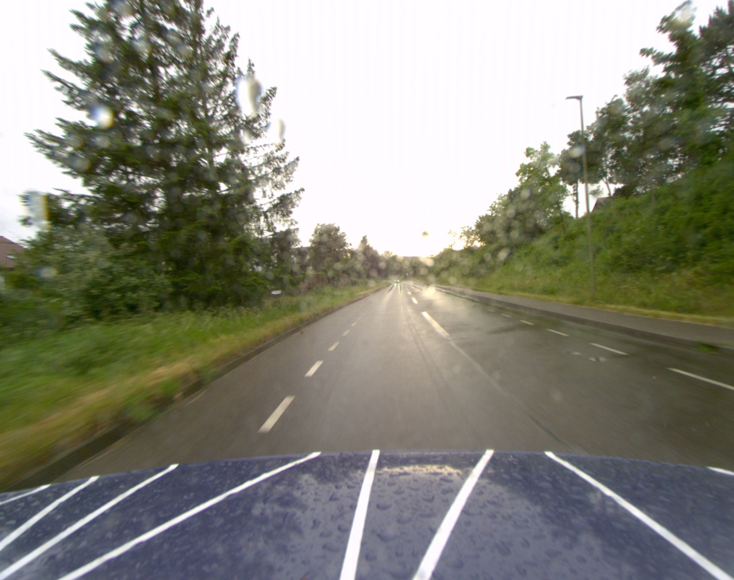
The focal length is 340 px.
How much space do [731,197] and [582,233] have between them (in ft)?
46.4

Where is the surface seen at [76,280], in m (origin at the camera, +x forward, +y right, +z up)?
(8.64, -7.23, 0.26)

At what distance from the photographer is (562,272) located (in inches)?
708

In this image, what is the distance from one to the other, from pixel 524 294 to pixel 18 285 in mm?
22057

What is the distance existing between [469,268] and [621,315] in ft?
117

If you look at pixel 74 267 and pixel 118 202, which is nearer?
pixel 74 267

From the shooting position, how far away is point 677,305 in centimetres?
995

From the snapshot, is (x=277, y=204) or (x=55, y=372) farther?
(x=277, y=204)

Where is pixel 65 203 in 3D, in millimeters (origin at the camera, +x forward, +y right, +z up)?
(10201, -8898, 2580)

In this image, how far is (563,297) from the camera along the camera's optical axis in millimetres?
16621

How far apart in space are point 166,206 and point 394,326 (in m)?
10.0

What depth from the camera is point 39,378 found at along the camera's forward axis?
15.0ft

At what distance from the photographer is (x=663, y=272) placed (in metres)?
11.8

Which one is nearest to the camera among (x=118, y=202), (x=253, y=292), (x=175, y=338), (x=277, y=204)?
(x=175, y=338)

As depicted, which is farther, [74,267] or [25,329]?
[74,267]

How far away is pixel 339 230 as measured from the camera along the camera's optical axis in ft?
216

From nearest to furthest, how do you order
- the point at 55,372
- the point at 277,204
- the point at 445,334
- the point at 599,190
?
1. the point at 55,372
2. the point at 445,334
3. the point at 277,204
4. the point at 599,190

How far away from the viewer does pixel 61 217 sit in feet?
36.2

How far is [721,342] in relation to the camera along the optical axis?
6.41 m

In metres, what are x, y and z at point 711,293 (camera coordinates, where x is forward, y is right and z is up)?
(9.47, 10.03, -0.10)

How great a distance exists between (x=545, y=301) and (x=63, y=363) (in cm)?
1699

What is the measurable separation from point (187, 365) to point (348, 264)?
47759 mm

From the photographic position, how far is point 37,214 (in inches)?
422
